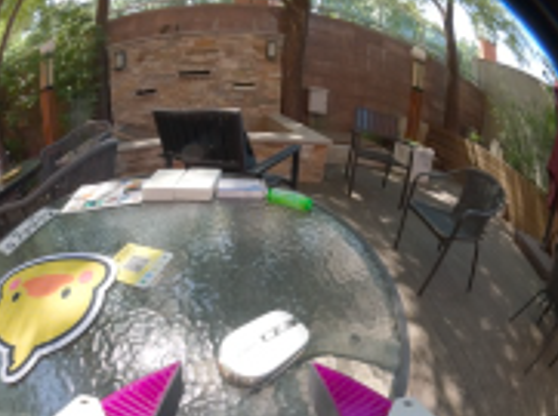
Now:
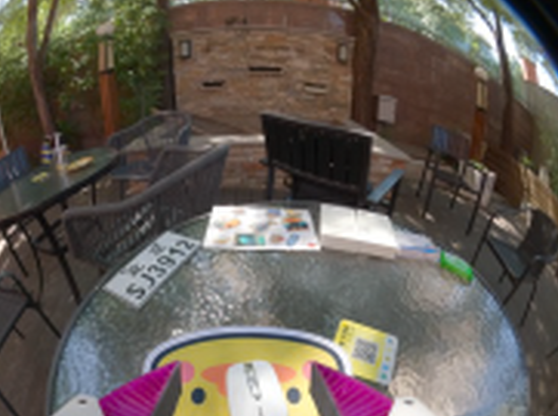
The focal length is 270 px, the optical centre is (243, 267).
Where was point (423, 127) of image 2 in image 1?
[358, 115]
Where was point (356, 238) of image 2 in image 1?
[171, 187]
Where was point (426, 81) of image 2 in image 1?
[361, 69]
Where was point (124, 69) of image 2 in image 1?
[64, 84]
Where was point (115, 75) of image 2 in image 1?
[54, 91]
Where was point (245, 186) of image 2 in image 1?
hidden
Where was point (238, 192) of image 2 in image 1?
hidden
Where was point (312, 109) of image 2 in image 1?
[242, 107]
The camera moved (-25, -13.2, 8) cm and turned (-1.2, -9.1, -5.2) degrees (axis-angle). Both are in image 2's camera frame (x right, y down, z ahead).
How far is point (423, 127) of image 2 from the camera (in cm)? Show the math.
In image 1: (358, 115)
Lens distortion: too large to triangulate
Depth by eye ~ 336.7 cm
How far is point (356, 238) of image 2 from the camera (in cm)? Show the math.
In image 1: (171, 187)
Lens distortion: too large to triangulate
Depth by eye ~ 45.4 cm
